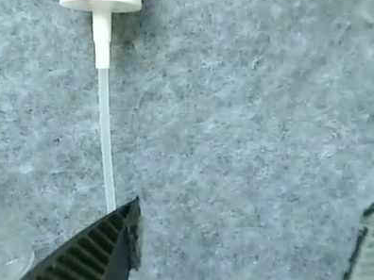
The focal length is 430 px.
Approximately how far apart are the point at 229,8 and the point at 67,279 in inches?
3.51

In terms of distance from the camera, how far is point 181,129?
0.454 feet

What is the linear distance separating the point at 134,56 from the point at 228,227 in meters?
0.065

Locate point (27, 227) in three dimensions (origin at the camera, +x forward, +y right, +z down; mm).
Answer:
(147, -57, 31)

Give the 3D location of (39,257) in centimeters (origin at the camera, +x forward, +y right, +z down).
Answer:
(15.0, -5.3, 4.3)

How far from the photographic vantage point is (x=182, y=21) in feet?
0.431

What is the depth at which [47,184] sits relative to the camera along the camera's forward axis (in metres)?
0.144

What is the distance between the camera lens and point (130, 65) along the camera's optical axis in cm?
13.5

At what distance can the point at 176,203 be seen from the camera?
14.4cm

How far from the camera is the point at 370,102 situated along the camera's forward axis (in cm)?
13.6

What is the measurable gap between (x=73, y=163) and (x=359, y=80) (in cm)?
9.4

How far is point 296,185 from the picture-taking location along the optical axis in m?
0.142

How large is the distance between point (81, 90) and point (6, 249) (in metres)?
0.065

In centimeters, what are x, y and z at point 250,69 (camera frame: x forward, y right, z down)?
(13.4, 2.0, -2.2)

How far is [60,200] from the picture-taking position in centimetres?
14.5

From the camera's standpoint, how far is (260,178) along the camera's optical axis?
0.464ft

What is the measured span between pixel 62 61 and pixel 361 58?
92mm
